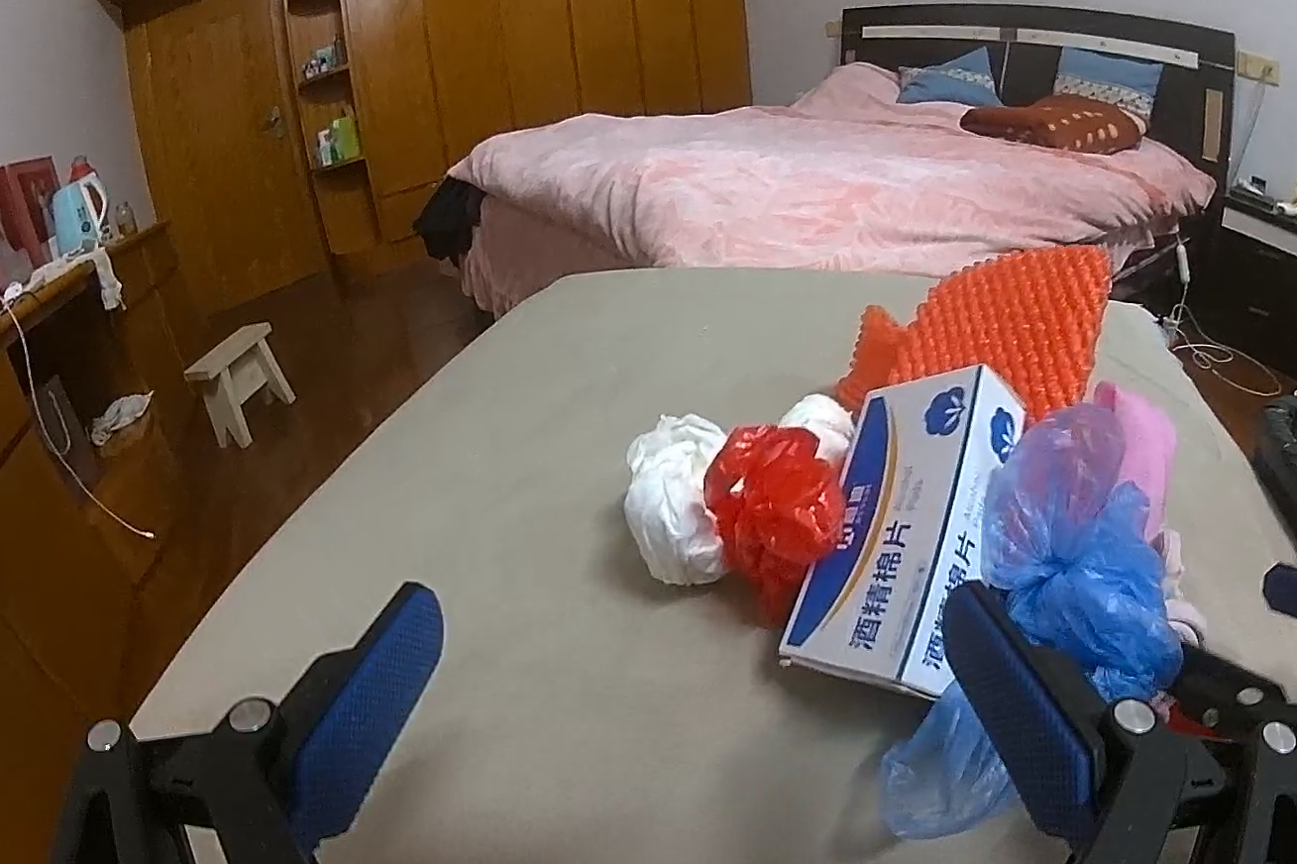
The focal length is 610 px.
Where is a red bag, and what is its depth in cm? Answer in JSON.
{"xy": [771, 506], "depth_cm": 18.9}
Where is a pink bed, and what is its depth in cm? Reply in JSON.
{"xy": [820, 187], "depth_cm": 77.1}
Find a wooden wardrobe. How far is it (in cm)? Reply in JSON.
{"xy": [493, 39], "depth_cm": 253.1}
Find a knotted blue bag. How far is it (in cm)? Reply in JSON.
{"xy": [1078, 566], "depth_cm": 14.3}
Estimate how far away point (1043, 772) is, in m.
0.066
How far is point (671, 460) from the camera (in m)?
0.228
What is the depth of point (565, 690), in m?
0.205
